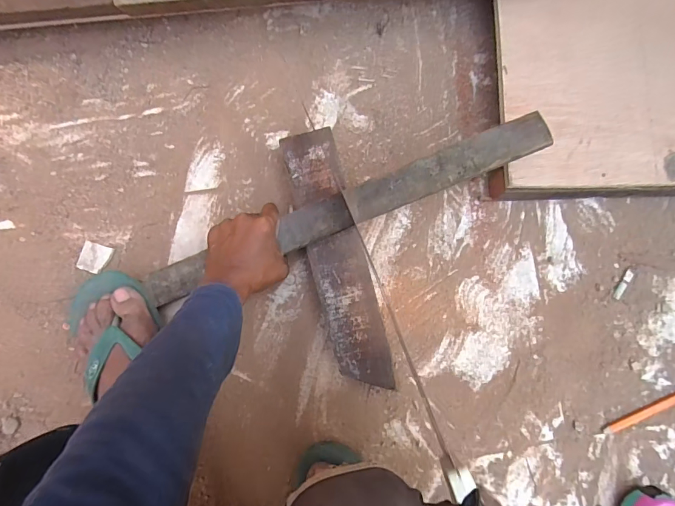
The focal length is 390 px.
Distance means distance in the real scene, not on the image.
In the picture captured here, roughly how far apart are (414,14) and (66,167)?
1.750 ft

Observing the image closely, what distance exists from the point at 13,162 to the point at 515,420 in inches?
29.72

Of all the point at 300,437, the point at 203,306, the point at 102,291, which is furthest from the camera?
the point at 300,437

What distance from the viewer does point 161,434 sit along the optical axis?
26.3 cm

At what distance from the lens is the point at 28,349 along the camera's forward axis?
0.51 m

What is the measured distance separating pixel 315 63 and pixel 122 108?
0.899 feet

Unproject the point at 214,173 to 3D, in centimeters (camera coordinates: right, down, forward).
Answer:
(-16.8, -10.9, 54.0)

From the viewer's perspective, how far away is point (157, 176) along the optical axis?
53.8 cm

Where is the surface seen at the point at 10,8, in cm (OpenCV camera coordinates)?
(-36.3, -27.2, 43.8)

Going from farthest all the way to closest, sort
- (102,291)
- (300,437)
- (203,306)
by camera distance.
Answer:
(300,437) > (102,291) > (203,306)

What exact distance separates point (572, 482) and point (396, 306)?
328 mm

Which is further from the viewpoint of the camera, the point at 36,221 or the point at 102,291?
the point at 36,221

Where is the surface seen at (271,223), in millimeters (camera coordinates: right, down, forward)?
(-75, -33, 446)

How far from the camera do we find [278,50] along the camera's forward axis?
0.56 meters

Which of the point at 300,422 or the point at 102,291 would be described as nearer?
the point at 102,291

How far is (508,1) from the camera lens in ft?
1.72

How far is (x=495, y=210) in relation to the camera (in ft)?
1.82

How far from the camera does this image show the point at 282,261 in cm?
46.2

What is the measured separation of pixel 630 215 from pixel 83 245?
75.5 centimetres

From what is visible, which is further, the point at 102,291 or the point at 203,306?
the point at 102,291

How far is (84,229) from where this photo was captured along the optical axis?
20.64 inches

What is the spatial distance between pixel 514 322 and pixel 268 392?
34.4cm

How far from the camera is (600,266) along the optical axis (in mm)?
552
